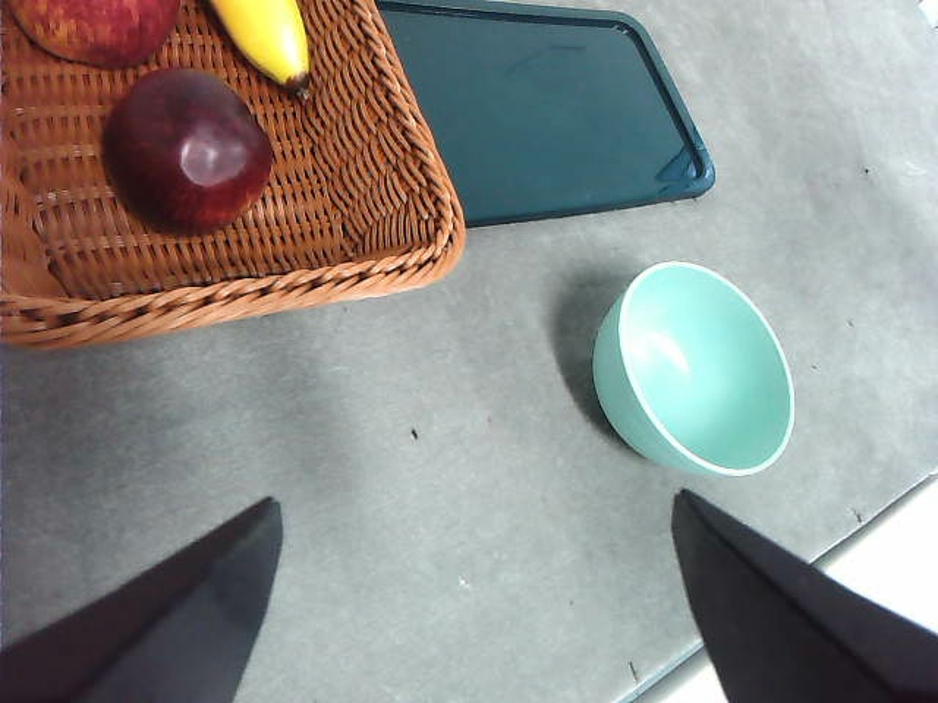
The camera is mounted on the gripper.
Swiping the long yellow banana toward the gripper: left or right, from the camera's view?
a. left
b. right
-> b. right
If a grasp were aimed at the exact centre of this view, on which side of the gripper would the red apple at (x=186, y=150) be, right or left?
a. left
b. right
-> a. left
